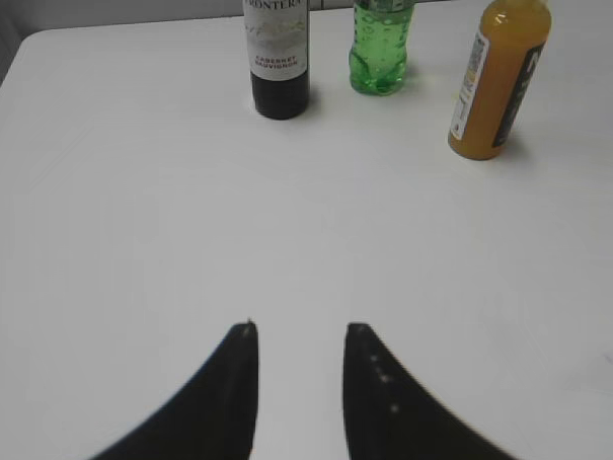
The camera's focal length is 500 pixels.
Straight-line range from the fingertips to the wine bottle located at (277, 61): 423 mm.
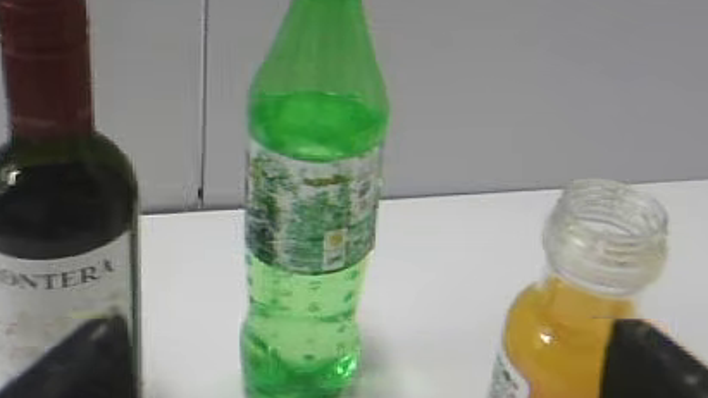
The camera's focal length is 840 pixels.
Straight-line range from the fingertips to the wine bottle located at (57, 200): 235 mm.
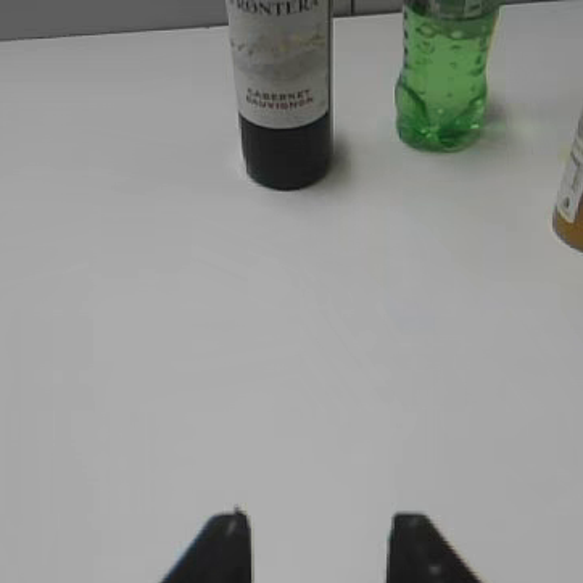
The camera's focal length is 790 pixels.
Straight-line range from the fingertips to the wine bottle located at (281, 89): 421 mm.
